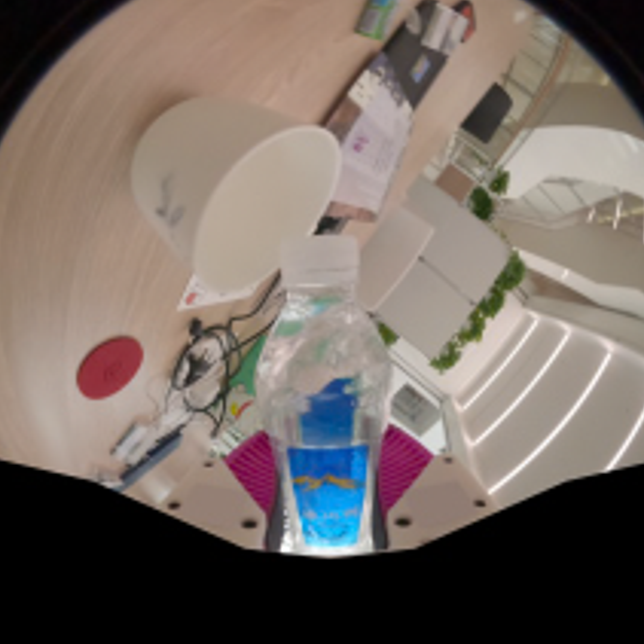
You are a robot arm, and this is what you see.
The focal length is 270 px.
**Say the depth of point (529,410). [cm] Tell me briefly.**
Point (529,410) is at a depth of 447.9 centimetres.

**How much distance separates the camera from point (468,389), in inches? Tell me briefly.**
Seen from the camera, point (468,389) lies at a depth of 263.3 inches.

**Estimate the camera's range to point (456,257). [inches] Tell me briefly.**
The range from the camera to point (456,257) is 99.0 inches.

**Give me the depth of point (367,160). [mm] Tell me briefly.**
The estimated depth of point (367,160) from the camera is 316 millimetres.

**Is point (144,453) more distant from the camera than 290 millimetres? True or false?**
True

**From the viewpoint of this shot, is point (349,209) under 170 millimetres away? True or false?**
False

